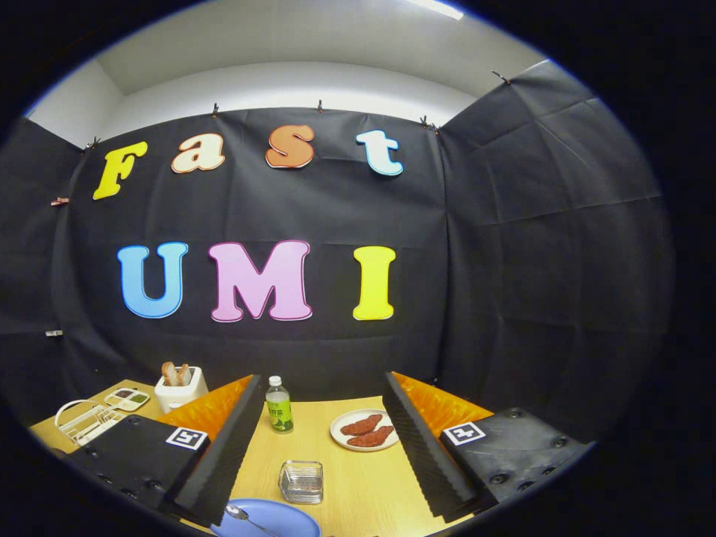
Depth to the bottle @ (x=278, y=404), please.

47.2cm

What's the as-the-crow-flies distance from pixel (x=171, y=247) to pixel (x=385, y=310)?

82.8cm

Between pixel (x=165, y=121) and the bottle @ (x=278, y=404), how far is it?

144.5cm

